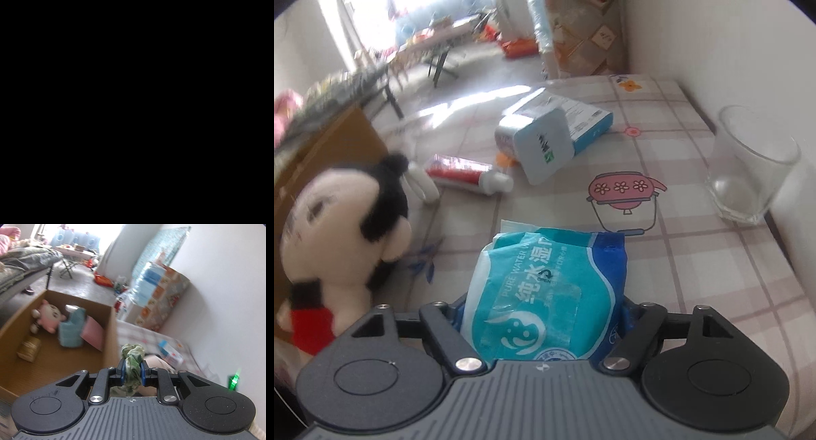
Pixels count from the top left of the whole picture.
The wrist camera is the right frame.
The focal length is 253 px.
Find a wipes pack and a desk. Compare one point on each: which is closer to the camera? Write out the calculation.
Wipes pack: pixel (545, 291), depth ≈ 10.7 cm
Desk: pixel (714, 271), depth ≈ 15.1 cm
Comparison: 10.7 < 15.1
Closer: wipes pack
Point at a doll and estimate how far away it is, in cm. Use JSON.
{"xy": [342, 223], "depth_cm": 13.7}
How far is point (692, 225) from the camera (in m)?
0.18
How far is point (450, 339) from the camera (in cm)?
6.7
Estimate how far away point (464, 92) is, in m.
1.54
